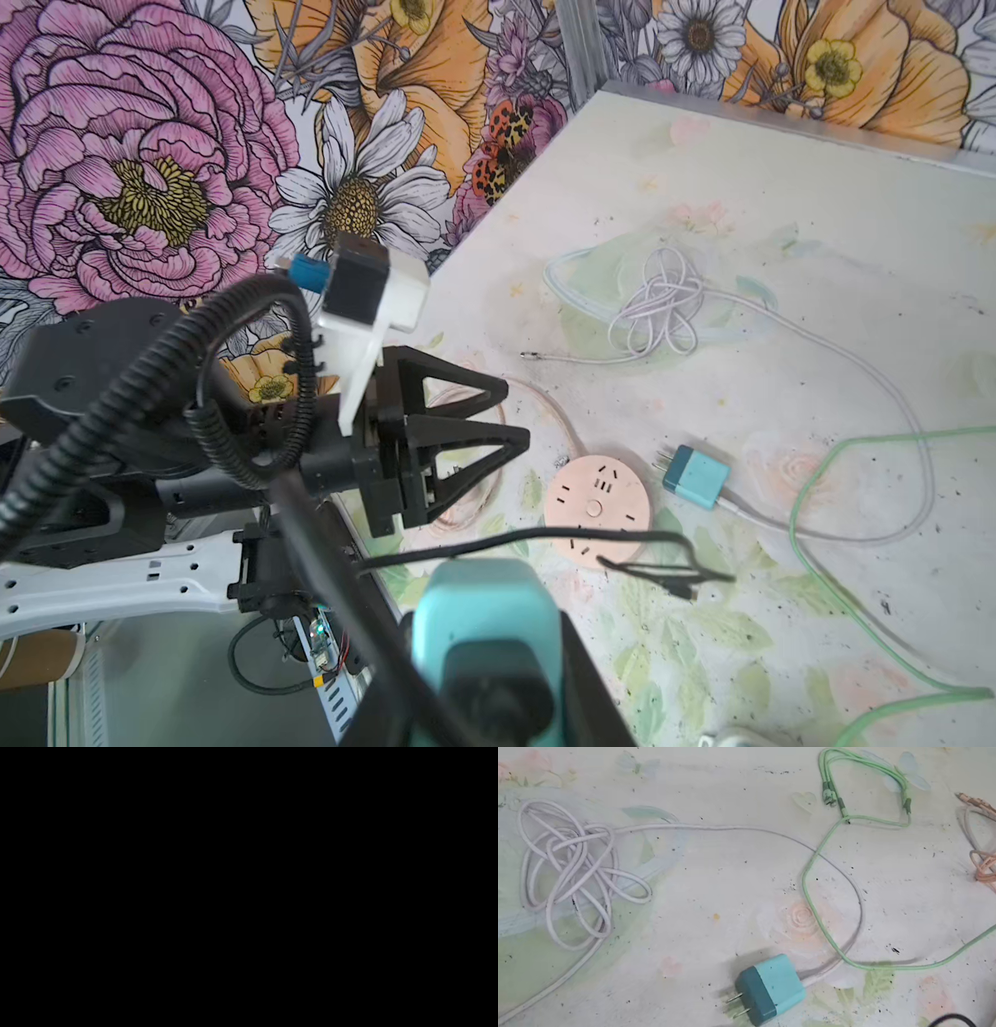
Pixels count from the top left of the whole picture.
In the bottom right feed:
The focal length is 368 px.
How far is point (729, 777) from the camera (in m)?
0.437
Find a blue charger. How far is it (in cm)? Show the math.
Position in the image: (769, 989)
Edge pixels: (741, 1003), (797, 974)
Size in pixels = sqrt((797 - 741)^2 + (1003 - 974)^2) = 63 px
True size ≈ 5.0 cm
Depth = focal length * true size / size in pixels = 368 * 5.0 / 63 = 29.2 cm
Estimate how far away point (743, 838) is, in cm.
39.6
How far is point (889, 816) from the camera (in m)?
0.495
